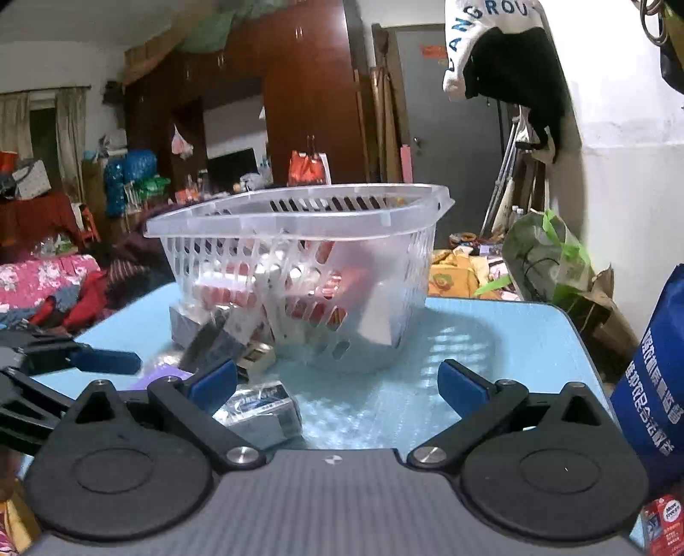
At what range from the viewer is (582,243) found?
86.8 cm

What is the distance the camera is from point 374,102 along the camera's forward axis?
7.448 ft

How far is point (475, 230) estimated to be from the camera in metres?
2.40

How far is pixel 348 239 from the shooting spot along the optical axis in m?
0.18

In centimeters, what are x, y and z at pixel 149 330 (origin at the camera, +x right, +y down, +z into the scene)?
(-23.5, 5.4, 34.3)

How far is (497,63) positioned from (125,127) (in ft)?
12.01

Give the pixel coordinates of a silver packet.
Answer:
(265, 406)

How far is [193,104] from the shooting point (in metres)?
2.51

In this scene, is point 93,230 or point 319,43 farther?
point 93,230

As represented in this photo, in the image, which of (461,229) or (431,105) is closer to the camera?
(431,105)

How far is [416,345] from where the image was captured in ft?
0.89

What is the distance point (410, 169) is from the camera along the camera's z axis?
7.944 feet

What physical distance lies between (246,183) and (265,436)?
272.4cm

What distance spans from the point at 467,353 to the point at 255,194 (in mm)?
335

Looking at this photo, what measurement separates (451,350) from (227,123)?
3289mm

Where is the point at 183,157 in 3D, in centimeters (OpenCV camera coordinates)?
(-157.0, -130.4, 275.1)

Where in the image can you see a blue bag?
(654, 385)

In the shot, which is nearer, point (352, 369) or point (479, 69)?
point (352, 369)

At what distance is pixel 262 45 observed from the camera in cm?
199.8
